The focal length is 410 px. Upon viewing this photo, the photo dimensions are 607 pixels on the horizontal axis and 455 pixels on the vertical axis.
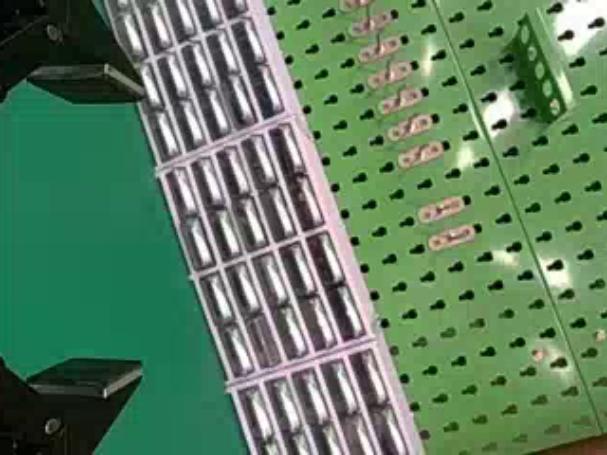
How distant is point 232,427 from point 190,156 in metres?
0.386

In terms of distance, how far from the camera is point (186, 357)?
532 millimetres

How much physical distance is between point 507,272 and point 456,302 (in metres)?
0.097

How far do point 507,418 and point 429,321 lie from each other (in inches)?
7.87

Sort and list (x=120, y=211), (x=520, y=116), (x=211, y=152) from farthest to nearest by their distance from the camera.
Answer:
1. (x=520, y=116)
2. (x=211, y=152)
3. (x=120, y=211)

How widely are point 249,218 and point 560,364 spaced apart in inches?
21.56

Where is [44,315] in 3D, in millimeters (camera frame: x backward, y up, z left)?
(-389, -81, 236)

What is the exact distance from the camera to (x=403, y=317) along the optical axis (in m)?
0.687

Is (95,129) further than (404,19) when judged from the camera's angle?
No

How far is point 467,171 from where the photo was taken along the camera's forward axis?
0.670m

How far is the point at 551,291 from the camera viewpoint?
2.087ft

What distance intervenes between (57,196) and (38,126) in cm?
8.5

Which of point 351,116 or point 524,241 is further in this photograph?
point 351,116

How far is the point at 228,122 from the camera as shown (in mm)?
602

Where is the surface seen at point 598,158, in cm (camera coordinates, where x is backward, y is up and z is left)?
(-62.4, 11.2, -47.6)

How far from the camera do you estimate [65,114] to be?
509mm

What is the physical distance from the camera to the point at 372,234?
0.703m

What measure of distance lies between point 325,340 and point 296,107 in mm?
401

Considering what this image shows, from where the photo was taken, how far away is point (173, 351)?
1.690 ft

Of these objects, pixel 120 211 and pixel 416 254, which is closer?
pixel 120 211

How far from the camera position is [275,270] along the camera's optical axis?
0.578 m

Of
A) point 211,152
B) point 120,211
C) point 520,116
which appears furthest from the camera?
point 520,116

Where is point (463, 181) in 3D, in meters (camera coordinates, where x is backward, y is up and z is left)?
(-0.670, 0.078, -0.269)
